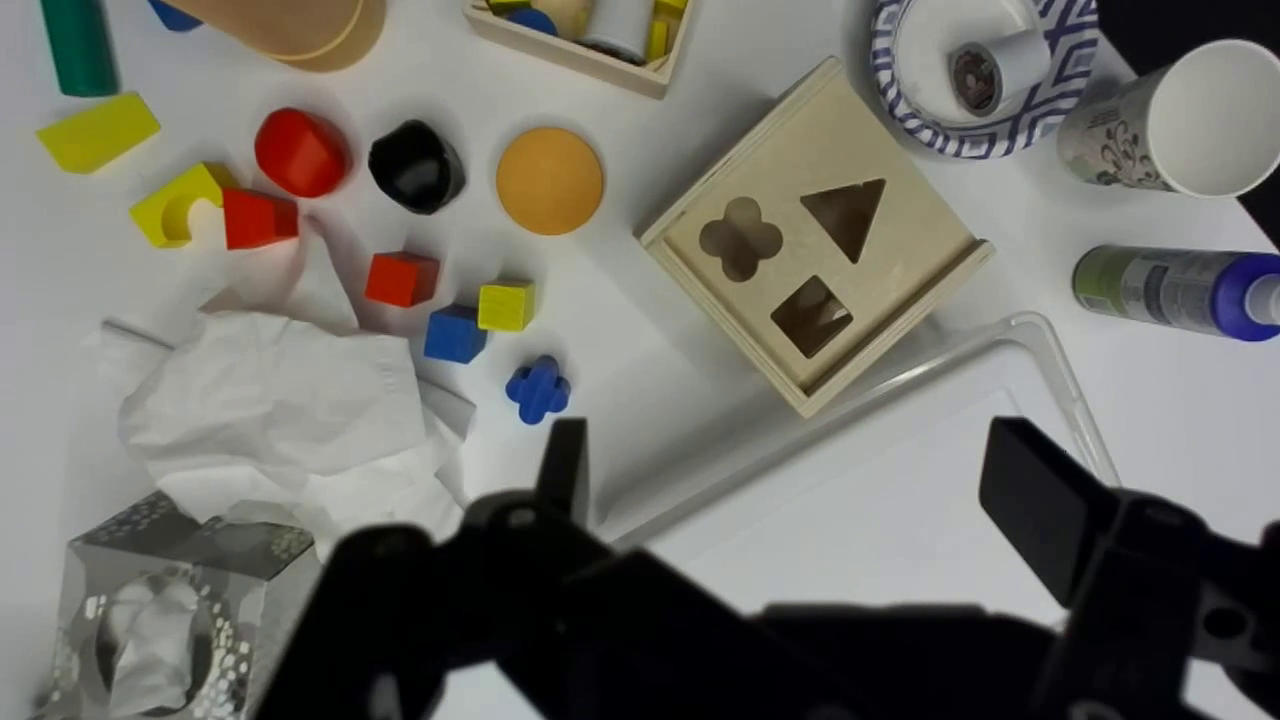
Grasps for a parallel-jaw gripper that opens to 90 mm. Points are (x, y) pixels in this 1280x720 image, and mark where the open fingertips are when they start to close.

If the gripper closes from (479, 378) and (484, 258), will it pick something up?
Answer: Yes

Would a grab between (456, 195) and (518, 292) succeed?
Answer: No

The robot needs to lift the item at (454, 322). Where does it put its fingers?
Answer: [[466, 286], [503, 352]]

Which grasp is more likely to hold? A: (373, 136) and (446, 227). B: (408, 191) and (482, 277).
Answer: A

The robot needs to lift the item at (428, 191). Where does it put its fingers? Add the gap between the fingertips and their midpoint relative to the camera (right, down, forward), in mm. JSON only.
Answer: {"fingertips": [[411, 226], [436, 111]], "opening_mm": 79, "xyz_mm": [-152, -132, 501]}

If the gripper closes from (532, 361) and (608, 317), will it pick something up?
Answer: No

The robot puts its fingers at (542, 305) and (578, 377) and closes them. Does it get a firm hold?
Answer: No

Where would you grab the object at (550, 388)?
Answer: [[506, 405], [575, 364]]

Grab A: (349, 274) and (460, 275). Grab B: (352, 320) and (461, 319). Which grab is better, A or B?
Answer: A

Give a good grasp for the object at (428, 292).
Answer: [[354, 291], [456, 265]]

